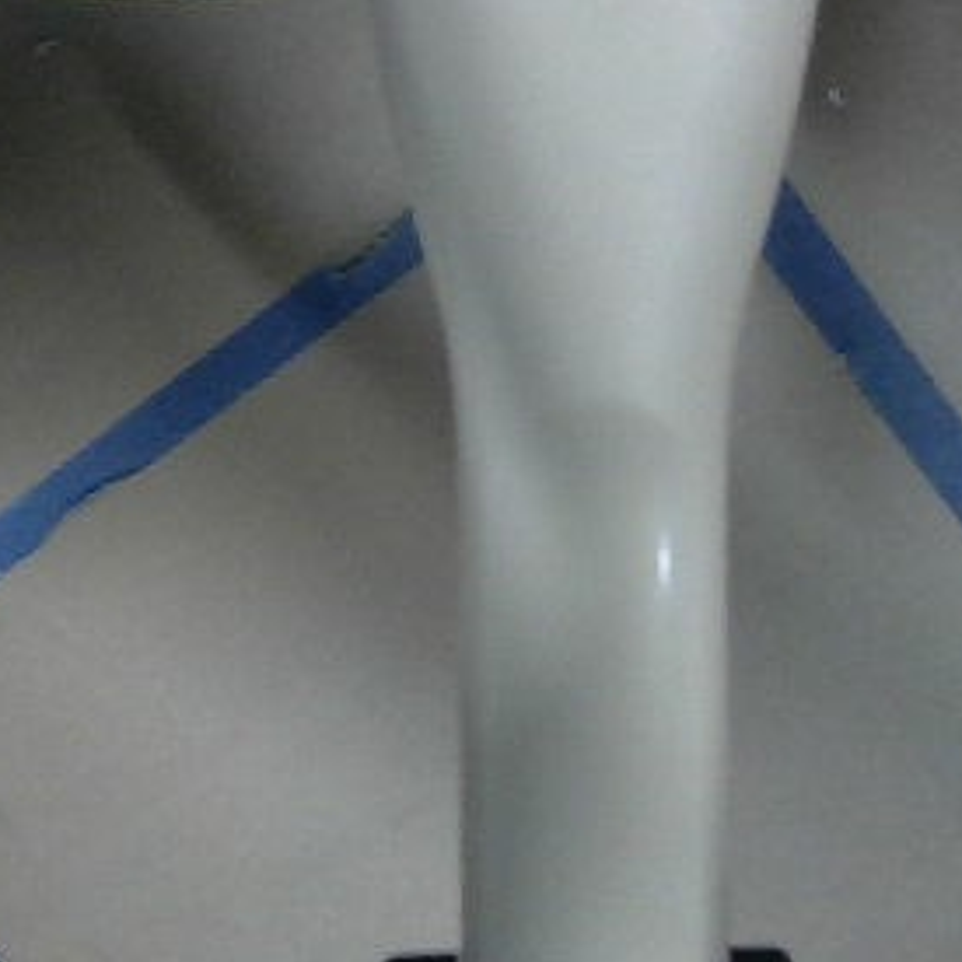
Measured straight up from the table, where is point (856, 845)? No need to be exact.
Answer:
Its height is 0 inches.
